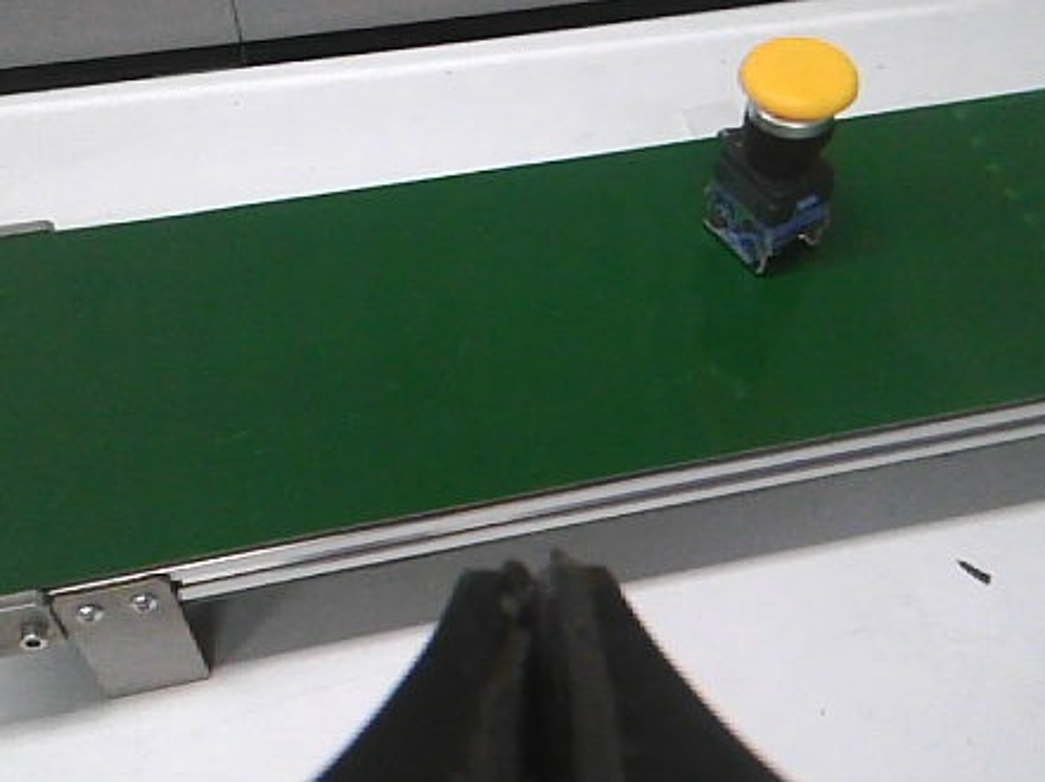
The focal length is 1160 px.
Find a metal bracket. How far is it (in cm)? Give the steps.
Pixel: (129, 626)
Edges: (76, 647), (185, 624)
Apparent size = √((185 − 76)² + (647 − 624)²) = 111 px
True size ≈ 3.2 cm
Distance = focal length × true size ÷ apparent size = 1160 × 3.2 ÷ 111 = 33.4 cm
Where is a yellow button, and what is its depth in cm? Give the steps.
Pixel: (797, 77)
Edges: (742, 80), (856, 80)
Apparent size = 856 − 742 = 114 px
True size ≈ 3.5 cm
Distance = focal length × true size ÷ apparent size = 1160 × 3.5 ÷ 114 = 35.6 cm
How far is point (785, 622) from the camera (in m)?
0.41
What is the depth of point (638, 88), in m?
0.59
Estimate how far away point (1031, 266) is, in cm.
42.1
